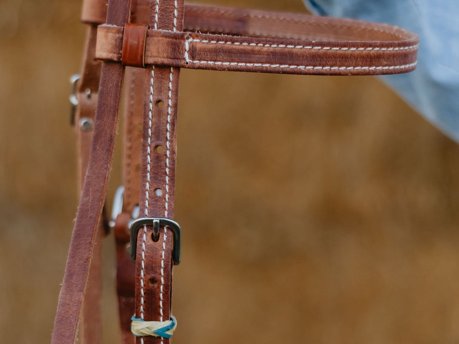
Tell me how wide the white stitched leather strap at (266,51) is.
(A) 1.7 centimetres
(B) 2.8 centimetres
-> A
